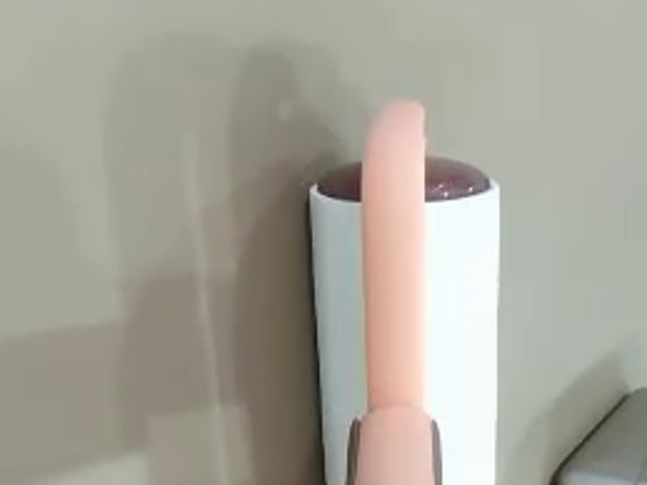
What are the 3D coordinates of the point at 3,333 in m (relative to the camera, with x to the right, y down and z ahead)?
(-0.054, 0.015, 0.147)

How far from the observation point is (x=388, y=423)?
0.528 ft

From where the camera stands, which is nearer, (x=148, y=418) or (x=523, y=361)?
(x=148, y=418)

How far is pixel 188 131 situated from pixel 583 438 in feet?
1.099

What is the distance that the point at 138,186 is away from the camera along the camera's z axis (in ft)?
0.564

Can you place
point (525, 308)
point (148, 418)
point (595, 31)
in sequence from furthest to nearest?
1. point (595, 31)
2. point (525, 308)
3. point (148, 418)

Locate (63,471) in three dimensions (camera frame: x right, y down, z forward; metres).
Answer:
(-0.049, 0.042, 0.161)

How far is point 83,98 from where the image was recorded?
0.158 m

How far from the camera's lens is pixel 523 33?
1.060ft

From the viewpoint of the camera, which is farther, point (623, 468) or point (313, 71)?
point (623, 468)

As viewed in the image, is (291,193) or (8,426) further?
(291,193)

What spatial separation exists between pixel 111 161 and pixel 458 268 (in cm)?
7.8

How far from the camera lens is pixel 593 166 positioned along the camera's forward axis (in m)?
0.409

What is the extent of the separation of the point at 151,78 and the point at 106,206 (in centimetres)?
2.6

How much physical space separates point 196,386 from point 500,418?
18.5 cm

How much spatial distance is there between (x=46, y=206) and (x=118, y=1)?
4.0 cm

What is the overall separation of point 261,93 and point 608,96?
27.0 centimetres

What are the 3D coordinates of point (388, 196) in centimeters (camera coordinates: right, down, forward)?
(1.2, -0.9, 16.6)

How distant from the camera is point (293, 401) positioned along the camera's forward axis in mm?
224

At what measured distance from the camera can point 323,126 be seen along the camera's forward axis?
22.3 cm

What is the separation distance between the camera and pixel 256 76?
19.8 cm

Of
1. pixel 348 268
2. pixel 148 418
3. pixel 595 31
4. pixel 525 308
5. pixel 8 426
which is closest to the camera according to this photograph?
pixel 8 426

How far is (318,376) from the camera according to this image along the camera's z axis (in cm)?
23.1
